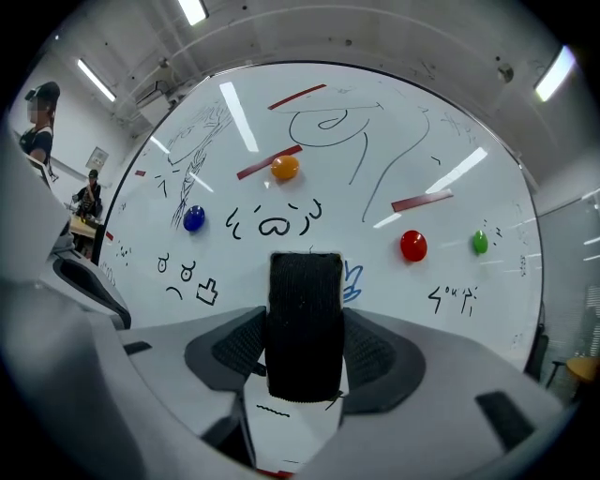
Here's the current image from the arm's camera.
Input: Please report the distance between the lens and the eraser at (305, 322). Give it in cm. Just the number.
Output: 7.8
Input: How far does the surface at (320, 118) lie from the point of view of this shot in cm? Just the number.
Output: 16.1
Input: Distance of the surface at (338, 159) relative to the eraser at (305, 322) in cm? Just the number.
Output: 15.8
Input: Next, the distance between the surface at (297, 155) and the surface at (352, 201). Give it in cm. Just the number.
Output: 8.2
